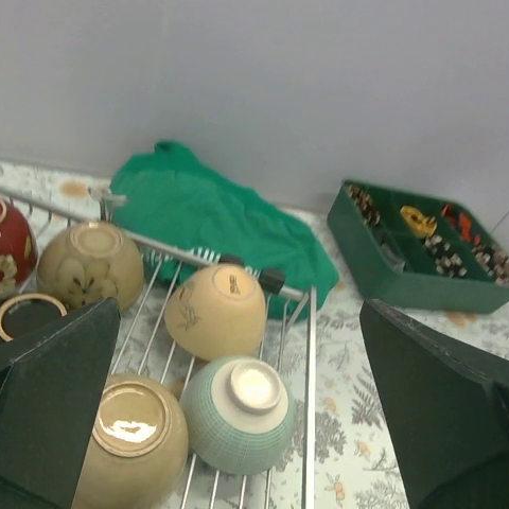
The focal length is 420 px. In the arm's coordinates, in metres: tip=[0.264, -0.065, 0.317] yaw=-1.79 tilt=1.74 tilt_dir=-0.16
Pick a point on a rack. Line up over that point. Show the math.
Rack: pixel (143, 352)
Where the gripper would land: (141, 498)
Offset right in the image ≈ -0.015 m
Offset up in the image ≈ 0.182 m
Image right, in the arm's axes = (cos(yaw), sin(yaw)) = (cos(-1.79), sin(-1.79)) = (-0.217, -0.976)
Image up, in the arm's axes = (-sin(yaw), cos(yaw)) = (0.976, -0.217)
Move = offset right × image right + offset up × image up = -0.015 × (-0.217, -0.976) + 0.182 × (0.976, -0.217) = (0.181, -0.025) m
Target = tip + move = (0.264, -0.065) + (0.181, -0.025) = (0.445, -0.090) m
Distance to move = √(0.181² + (-0.025)²) = 0.183 m
Lined up before the move (within 0.02 m)? 0.183 ≥ 0.02, so no
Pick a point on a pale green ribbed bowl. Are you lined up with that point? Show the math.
Pale green ribbed bowl: pixel (233, 451)
Where the gripper would land: (141, 498)
Offset right in the image ≈ 0.072 m
Offset up in the image ≈ 0.057 m
Image right, in the arm's axes = (cos(yaw), sin(yaw)) = (cos(-1.79), sin(-1.79)) = (-0.217, -0.976)
Image up, in the arm's axes = (-sin(yaw), cos(yaw)) = (0.976, -0.217)
Move = offset right × image right + offset up × image up = 0.072 × (-0.217, -0.976) + 0.057 × (0.976, -0.217) = (0.040, -0.083) m
Target = tip + move = (0.264, -0.065) + (0.040, -0.083) = (0.304, -0.148) m
Distance to move = √(0.040² + (-0.083)²) = 0.092 m
Lined up (within 0.02 m)? 0.092 ≥ 0.02, so no
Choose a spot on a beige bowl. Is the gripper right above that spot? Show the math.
Beige bowl: pixel (214, 315)
Where the gripper would land: (141, 498)
Offset right in the image ≈ 0.040 m
Offset up in the image ≈ 0.176 m
Image right, in the arm's axes = (cos(yaw), sin(yaw)) = (cos(-1.79), sin(-1.79)) = (-0.217, -0.976)
Image up, in the arm's axes = (-sin(yaw), cos(yaw)) = (0.976, -0.217)
Move = offset right × image right + offset up × image up = 0.040 × (-0.217, -0.976) + 0.176 × (0.976, -0.217) = (0.163, -0.077) m
Target = tip + move = (0.264, -0.065) + (0.163, -0.077) = (0.427, -0.142) m
Distance to move = √(0.163² + (-0.077)²) = 0.180 m
Lined up (within 0.02 m)? 0.180 ≥ 0.02, so no
